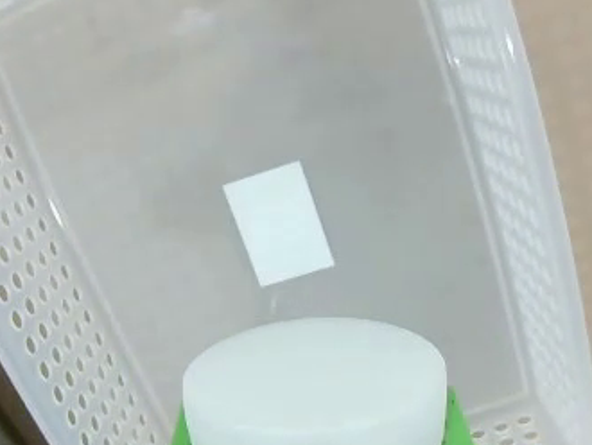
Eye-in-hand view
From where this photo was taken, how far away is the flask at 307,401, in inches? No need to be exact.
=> About 5 inches.
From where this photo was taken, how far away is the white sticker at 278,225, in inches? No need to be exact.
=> About 11 inches.
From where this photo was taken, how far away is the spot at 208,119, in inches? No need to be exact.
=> About 11 inches.
